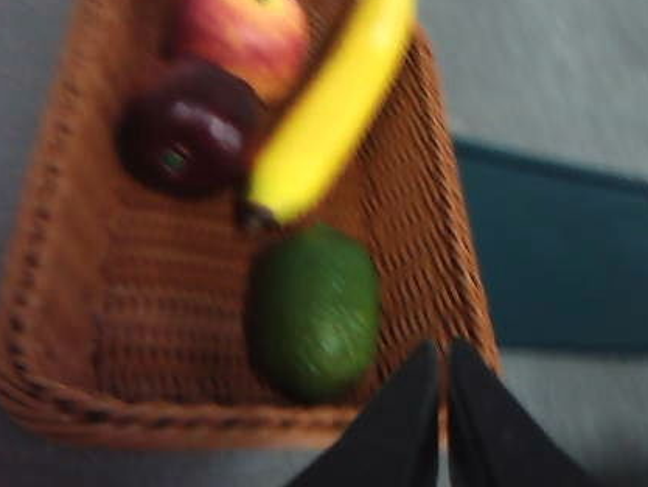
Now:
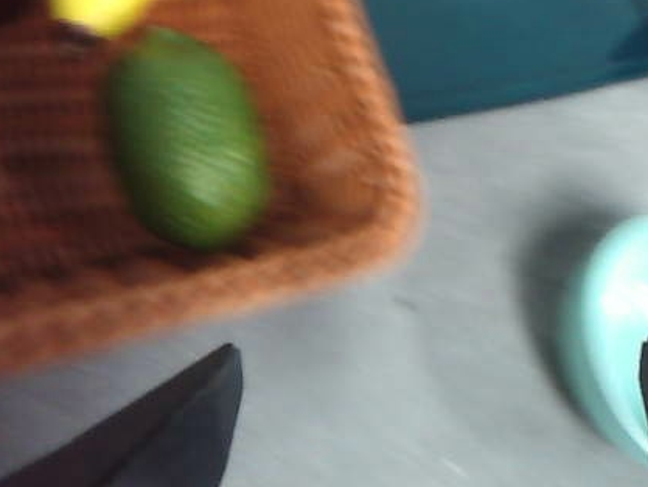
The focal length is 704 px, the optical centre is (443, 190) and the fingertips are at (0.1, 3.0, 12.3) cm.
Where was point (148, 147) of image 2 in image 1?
[296, 298]
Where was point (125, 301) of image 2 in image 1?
[223, 415]
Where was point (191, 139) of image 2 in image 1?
[332, 297]
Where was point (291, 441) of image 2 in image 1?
out of view
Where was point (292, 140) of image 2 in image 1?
[392, 332]
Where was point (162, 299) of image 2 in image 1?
[257, 423]
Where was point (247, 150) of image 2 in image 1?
[369, 317]
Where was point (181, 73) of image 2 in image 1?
[334, 249]
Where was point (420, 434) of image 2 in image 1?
out of view
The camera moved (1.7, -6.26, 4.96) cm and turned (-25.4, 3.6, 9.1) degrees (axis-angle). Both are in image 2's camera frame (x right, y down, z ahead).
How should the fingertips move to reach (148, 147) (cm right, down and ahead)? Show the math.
In image 1: (296, 298)
Lens distortion: small
Without the rotation = (296, 298) rotated by (25.4, -3.6, -9.1) degrees = (239, 7)
Disparity in y = 7 - 147 = -140 px
Pixels from centre = 7 - 190 = -183 px
Depth = (focal length × move down - pixels from centre × move ahead) / disparity = (704 × (-6.26) - (-183) × 4.96) / (-140) = (-4407.04 - (-907.68)) / (-140) = -3499.36 / (-140) = 25.0 cm
Right of the camera = (x - centre x) × depth / focal length = (148 - 443) × 25.0 / 704 = -10.5 cm
Down from the camera = (y - centre y) × depth / focal length = (147 - 190) × 25.0 / 704 = -1.5 cm
From the fingertips = (right, down, depth) - fingertips = (-10.5, -1.5, 25.0) - (0.1, 3.0, 12.3) = (-10.6, -4.5, 12.7) cm
If I closed now, would that point be between the fingertips? no
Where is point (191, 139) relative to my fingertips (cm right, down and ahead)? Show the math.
In image 1: (332, 297)
Lens distortion: small
Without the rotation = (332, 297) rotated by (25.4, -3.6, -9.1) degrees = (275, 0)
Disparity in y = 0 - 139 = -139 px
Pixels from centre = 0 - 190 = -190 px
Depth = (focal length × move down - pixels from centre × move ahead) / disparity = (704 × (-6.26) - (-190) × 4.96) / (-139) = (-4407.04 - (-942.4)) / (-139) = -3464.64 / (-139) = 24.9 cm
Right of the camera = (x - centre x) × depth / focal length = (191 - 443) × 24.9 / 704 = -8.9 cm
Down from the camera = (y - centre y) × depth / focal length = (139 - 190) × 24.9 / 704 = -1.8 cm
From the fingertips = (right, down, depth) - fingertips = (-8.9, -1.8, 24.9) - (0.1, 3.0, 12.3) = (-9.0, -4.8, 12.6) cm
If I closed now, would that point be between the fingertips? no
